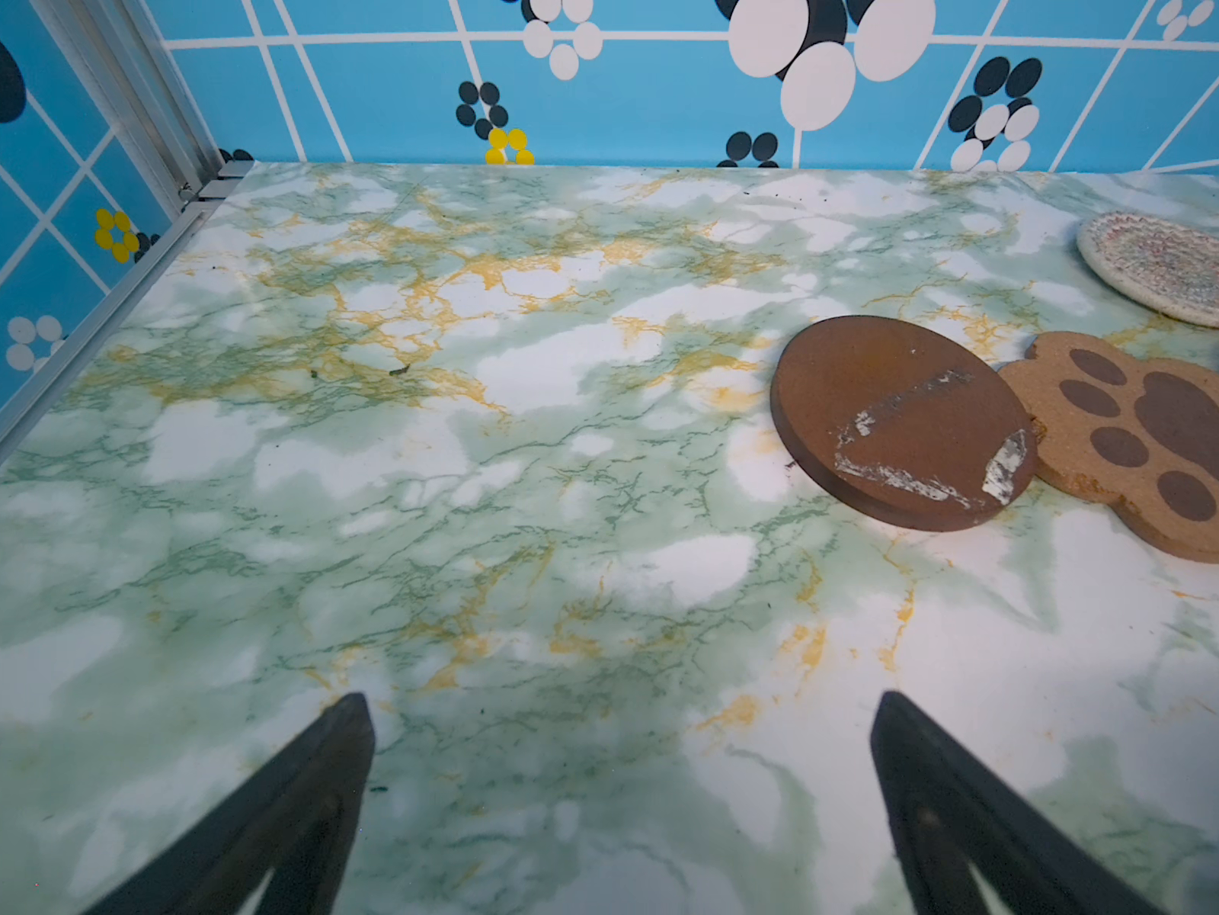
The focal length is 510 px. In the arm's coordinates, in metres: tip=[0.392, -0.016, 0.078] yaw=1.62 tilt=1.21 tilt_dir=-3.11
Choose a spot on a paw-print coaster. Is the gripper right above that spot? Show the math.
Paw-print coaster: pixel (1159, 443)
Spot straight below the gripper: (602, 794)
Offset right in the image ≈ 0.244 m
Offset up in the image ≈ 0.119 m
Image right, in the arm's axes = (cos(yaw), sin(yaw)) = (cos(1.62), sin(1.62)) = (-0.049, 0.999)
Image up, in the arm's axes = (-sin(yaw), cos(yaw)) = (-0.999, -0.049)
Move = offset right * image right + offset up * image up = 0.244 * (-0.049, 0.999) + 0.119 * (-0.999, -0.049) = (-0.131, 0.238) m
Target = tip + move = (0.392, -0.016) + (-0.131, 0.238) = (0.261, 0.222) m
Distance to move = sqrt((-0.131)^2 + 0.238^2) = 0.272 m
Lined up (within 0.02 m)? 0.272 >= 0.02, so no
